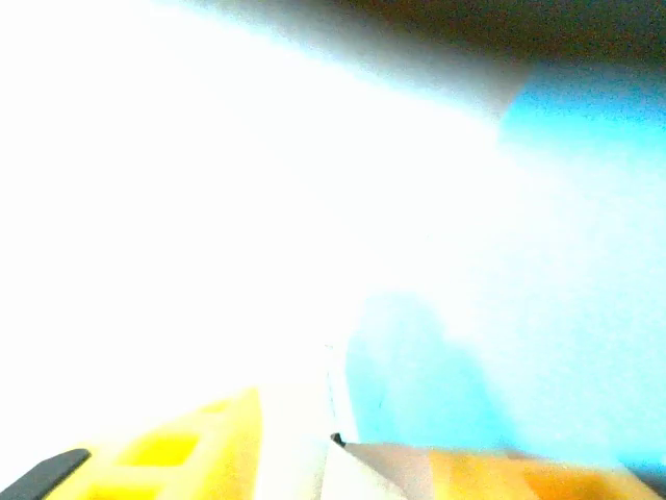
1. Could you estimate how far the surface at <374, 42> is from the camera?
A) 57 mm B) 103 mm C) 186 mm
C
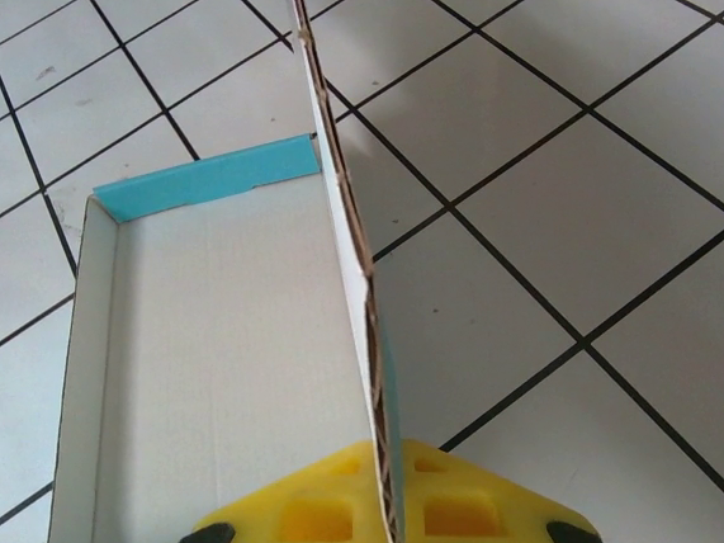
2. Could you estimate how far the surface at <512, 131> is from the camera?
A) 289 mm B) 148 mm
A
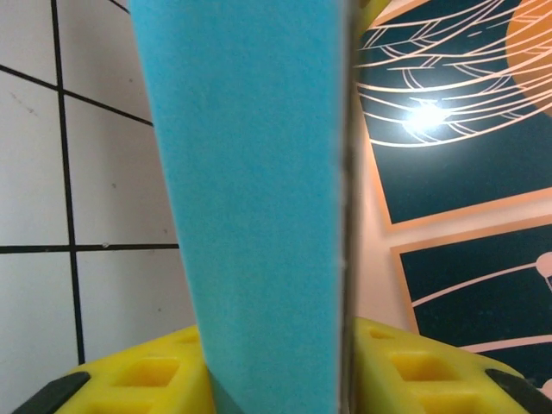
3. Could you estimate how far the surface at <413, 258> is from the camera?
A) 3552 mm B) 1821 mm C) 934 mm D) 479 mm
D
